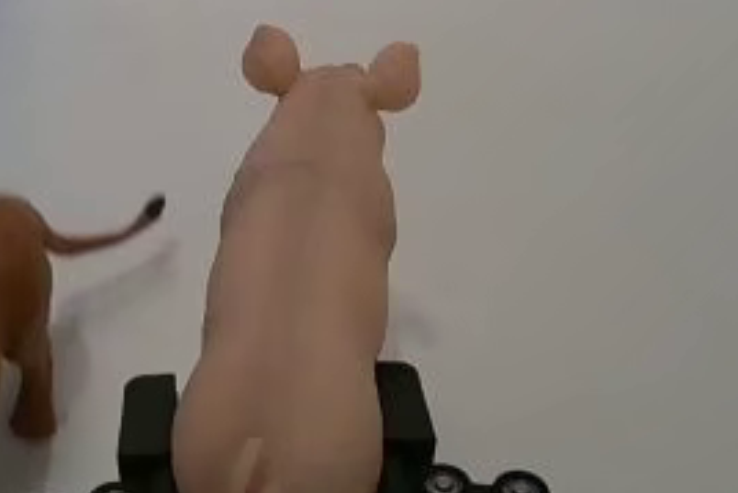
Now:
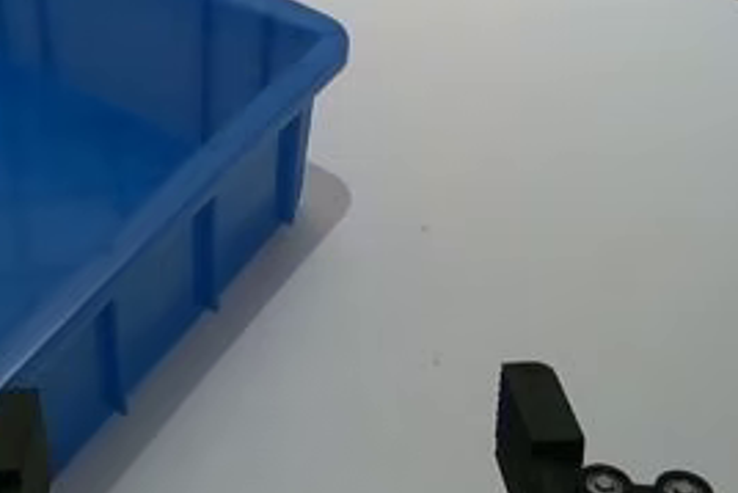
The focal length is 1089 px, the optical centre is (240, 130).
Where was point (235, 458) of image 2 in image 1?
out of view
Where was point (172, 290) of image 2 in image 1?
out of view
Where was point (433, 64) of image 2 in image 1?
out of view
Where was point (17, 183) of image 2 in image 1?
out of view
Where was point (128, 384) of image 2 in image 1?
out of view
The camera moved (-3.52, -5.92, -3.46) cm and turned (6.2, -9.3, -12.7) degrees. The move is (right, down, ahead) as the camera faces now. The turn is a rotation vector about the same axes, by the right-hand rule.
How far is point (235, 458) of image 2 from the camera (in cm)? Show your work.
In image 1: out of view, so can't triangulate
Depth ≈ 30.4 cm
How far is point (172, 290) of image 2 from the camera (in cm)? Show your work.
In image 1: out of view, so can't triangulate
Depth ≈ 31.1 cm
